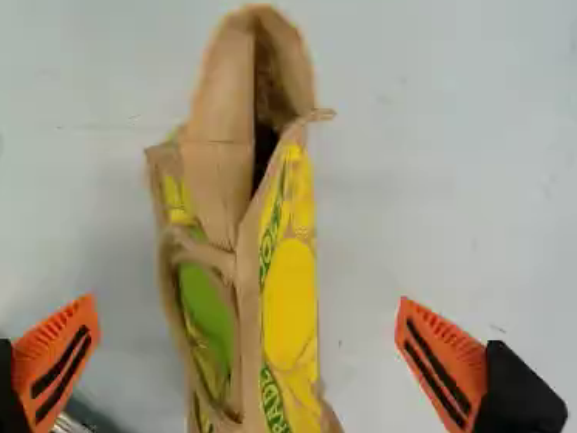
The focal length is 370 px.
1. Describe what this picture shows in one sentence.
A brown paper bag with yellow and green printing is on a plain light grey surface, with a gripper's two orange fingers at the sides of the view.
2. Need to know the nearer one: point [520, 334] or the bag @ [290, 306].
The bag @ [290, 306], I think.
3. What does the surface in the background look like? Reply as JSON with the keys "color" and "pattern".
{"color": "light grey", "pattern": "plain"}
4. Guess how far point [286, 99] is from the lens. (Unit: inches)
It's roughly 10.4 inches from the lens.
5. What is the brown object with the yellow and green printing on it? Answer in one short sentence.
It is a paper bag with handles.
